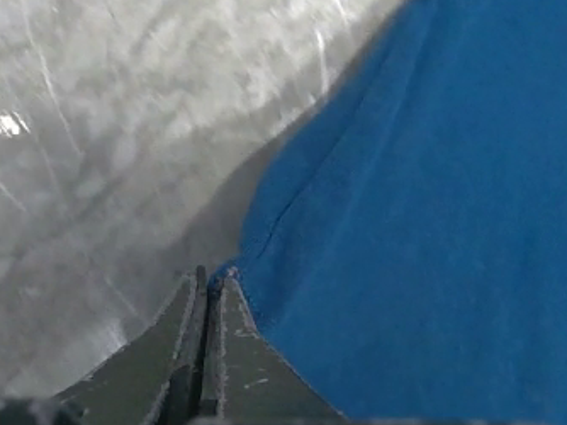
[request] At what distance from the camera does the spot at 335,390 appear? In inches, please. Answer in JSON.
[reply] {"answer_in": 9.4}
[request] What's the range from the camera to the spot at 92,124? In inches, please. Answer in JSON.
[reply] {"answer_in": 7.9}
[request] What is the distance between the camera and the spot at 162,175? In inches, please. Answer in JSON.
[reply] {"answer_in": 8.3}
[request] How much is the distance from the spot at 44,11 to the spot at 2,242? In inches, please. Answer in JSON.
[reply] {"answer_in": 2.8}
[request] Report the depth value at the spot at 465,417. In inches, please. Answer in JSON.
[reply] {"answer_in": 10.3}
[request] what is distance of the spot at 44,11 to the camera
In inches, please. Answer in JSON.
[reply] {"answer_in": 7.6}
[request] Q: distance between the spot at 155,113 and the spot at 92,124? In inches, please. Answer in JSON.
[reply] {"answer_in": 0.8}
